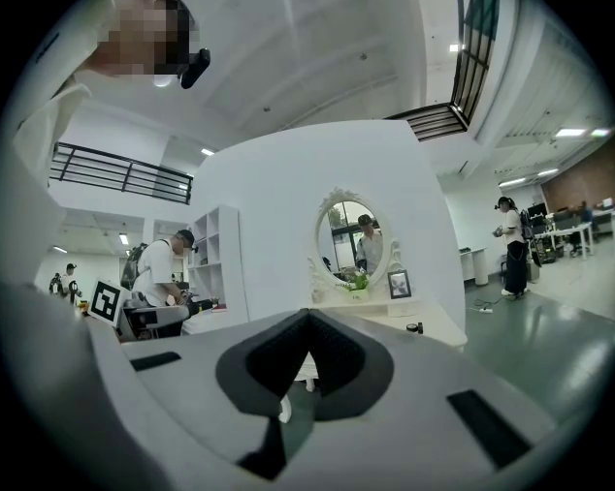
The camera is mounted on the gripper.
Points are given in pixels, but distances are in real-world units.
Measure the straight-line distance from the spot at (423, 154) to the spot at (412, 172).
approx 0.18 meters
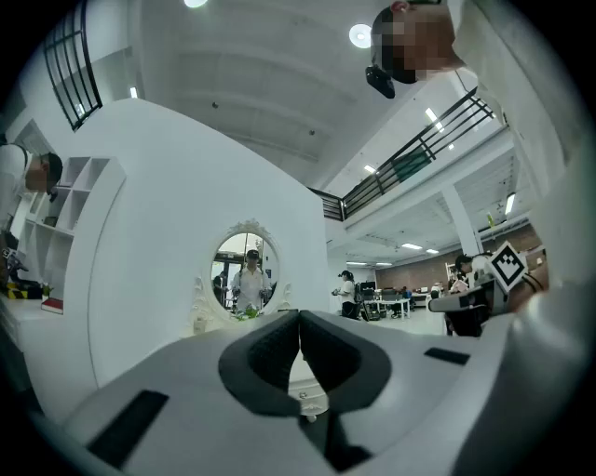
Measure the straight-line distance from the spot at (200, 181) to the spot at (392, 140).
approx 5.29 meters
